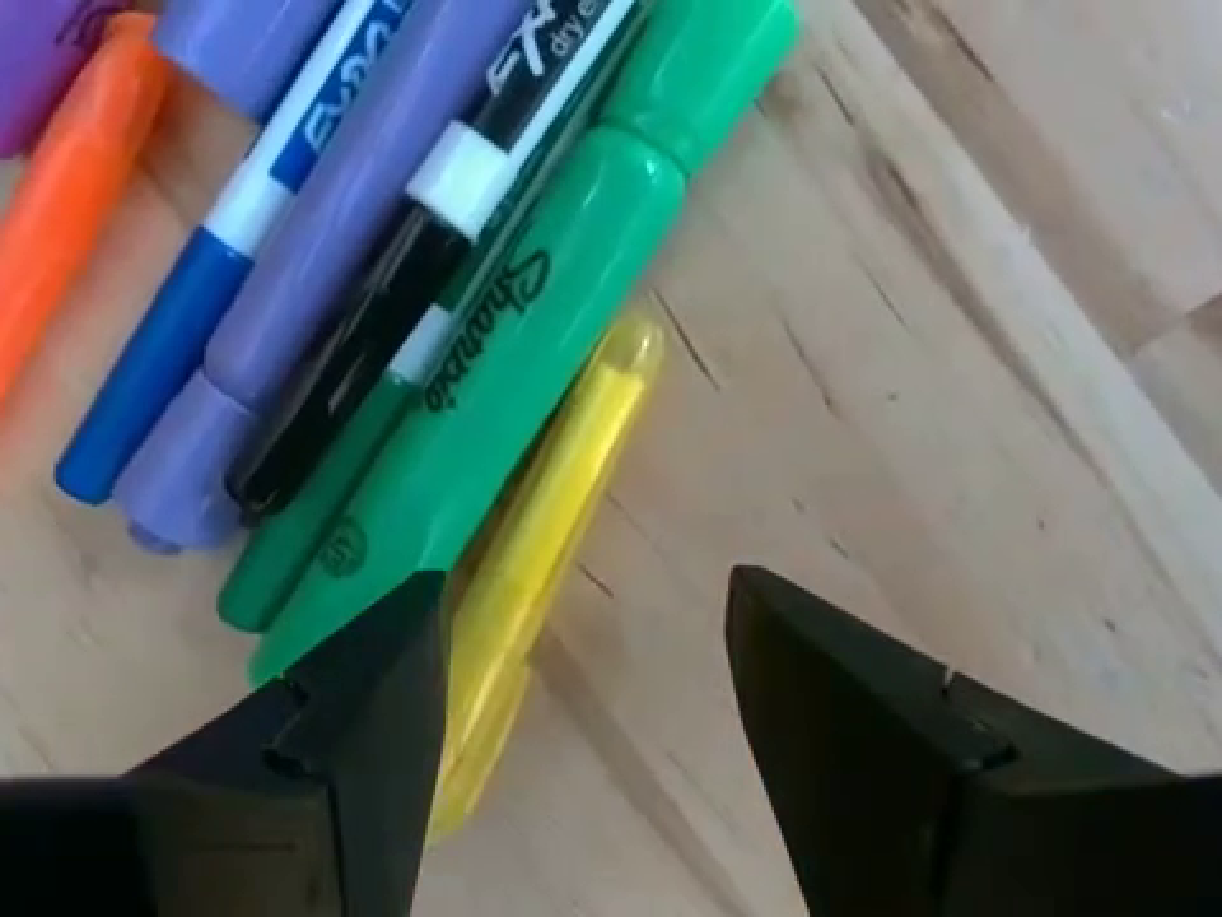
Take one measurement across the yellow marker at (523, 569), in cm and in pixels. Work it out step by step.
Actual size ≈ 1.3 cm
Edges: (482, 552), (559, 584)
Size in pixels = √((559 - 482)² + (584 - 552)²) = 83 px
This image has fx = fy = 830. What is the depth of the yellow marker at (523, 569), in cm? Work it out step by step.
Distance from the camera = focal length · actual size / size in pixels = 830 · 1.3 / 83 = 13.0 cm
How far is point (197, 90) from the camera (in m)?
0.13
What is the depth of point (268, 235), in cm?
12.1
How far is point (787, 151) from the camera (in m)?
0.12
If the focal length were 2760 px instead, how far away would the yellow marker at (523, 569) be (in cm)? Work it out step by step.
Distance from the camera = focal length · actual size / size in pixels = 2760 · 1.3 / 83 = 43.2 cm
